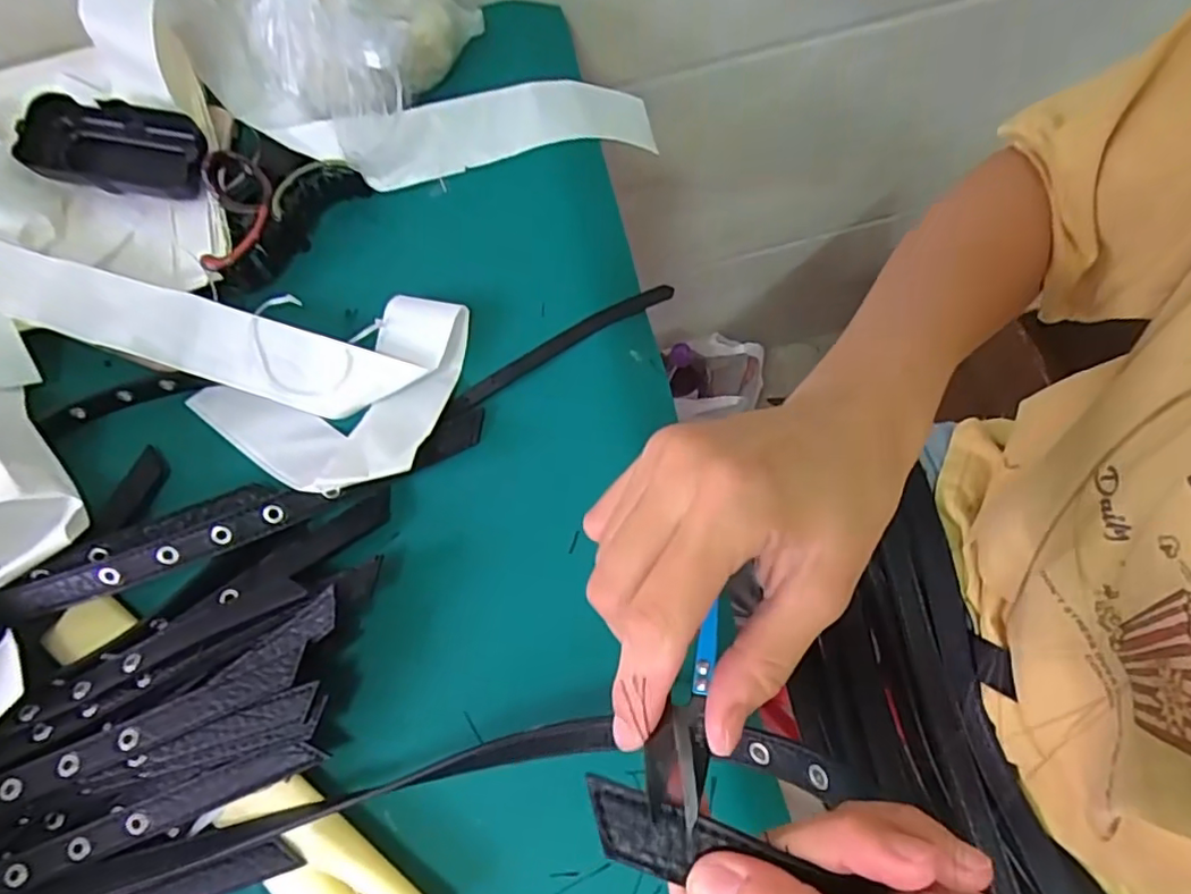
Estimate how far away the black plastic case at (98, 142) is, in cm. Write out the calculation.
Endpoints: (17, 127), (206, 165)
Actual span ≈ 12.2 cm
Apparent span = sqrt((206 - 17)^2 + (165 - 127)^2) = 193 px
Focal length ≈ 670 px
Depth = focal length * actual span / apparent span = 670 * 12.2 / 193 = 42.4 cm
